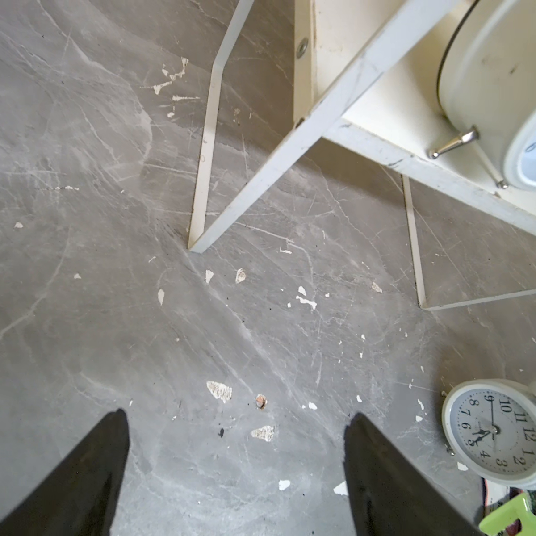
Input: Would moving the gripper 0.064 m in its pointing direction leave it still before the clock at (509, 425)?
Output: yes
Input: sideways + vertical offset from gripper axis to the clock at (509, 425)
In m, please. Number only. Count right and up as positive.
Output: 0.261, -0.168
